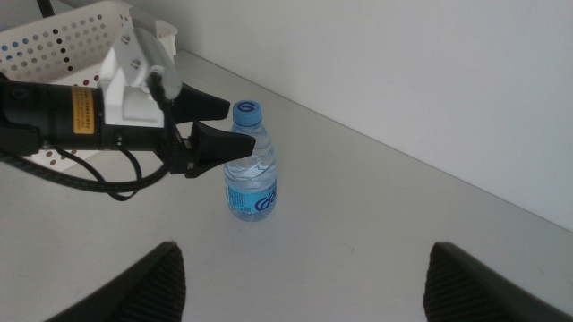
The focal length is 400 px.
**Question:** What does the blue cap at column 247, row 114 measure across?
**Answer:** 31 mm

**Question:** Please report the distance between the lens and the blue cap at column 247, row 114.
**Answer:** 438 mm

